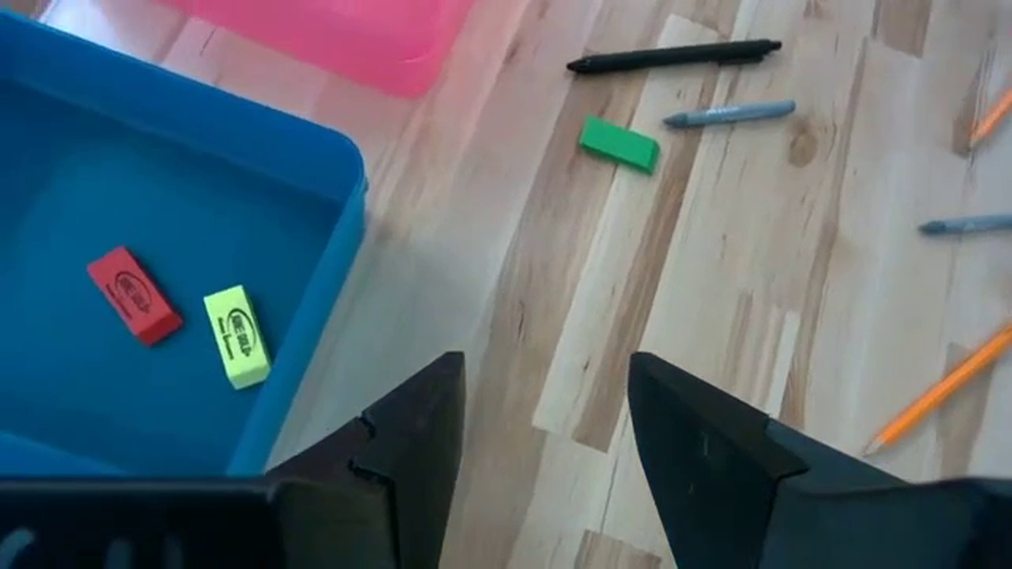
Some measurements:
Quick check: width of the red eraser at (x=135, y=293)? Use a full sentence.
Edge to edge, the red eraser at (x=135, y=293) spans 0.8 inches.
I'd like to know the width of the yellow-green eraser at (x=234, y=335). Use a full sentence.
A grasp on the yellow-green eraser at (x=234, y=335) requires a jaw opening of about 0.9 inches.
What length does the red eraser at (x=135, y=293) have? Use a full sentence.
The true length of the red eraser at (x=135, y=293), not its pixel size, is 2.0 inches.
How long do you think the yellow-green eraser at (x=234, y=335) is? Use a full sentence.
The longest visible dimension of the yellow-green eraser at (x=234, y=335) is 2.0 inches.
